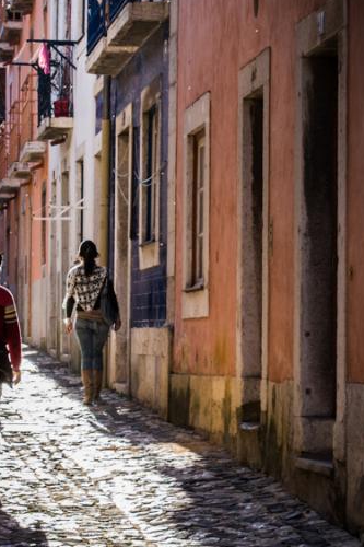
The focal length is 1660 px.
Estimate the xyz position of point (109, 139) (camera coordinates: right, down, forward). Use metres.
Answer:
(-0.96, -1.78, 22.05)

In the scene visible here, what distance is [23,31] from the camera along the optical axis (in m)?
40.0

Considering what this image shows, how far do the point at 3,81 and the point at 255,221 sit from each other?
36.3 m

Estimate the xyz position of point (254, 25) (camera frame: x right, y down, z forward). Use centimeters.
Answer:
(54, -185, 1242)

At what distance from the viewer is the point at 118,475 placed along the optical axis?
11415 millimetres

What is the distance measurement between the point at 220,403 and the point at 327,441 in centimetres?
326

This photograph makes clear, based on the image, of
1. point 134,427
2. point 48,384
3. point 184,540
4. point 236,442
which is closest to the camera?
point 184,540

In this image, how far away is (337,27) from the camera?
9699mm

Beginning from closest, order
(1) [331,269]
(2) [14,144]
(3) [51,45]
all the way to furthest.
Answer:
(1) [331,269] < (3) [51,45] < (2) [14,144]

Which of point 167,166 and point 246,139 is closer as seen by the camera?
point 246,139

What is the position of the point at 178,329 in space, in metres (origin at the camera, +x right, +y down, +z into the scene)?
(-0.03, 0.54, 15.81)

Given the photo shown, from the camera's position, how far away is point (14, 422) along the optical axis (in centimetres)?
1558

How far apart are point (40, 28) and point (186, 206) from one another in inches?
776

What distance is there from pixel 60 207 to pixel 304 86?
680 inches

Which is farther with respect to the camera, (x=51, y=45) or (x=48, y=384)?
(x=51, y=45)

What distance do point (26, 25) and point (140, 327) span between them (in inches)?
850

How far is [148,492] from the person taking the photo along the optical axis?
1052cm

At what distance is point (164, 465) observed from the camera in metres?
12.0

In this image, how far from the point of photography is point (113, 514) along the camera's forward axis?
958 centimetres

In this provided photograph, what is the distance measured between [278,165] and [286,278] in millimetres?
873

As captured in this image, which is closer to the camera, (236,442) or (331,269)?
(331,269)

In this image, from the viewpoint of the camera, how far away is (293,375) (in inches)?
423

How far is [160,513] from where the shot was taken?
31.7 feet
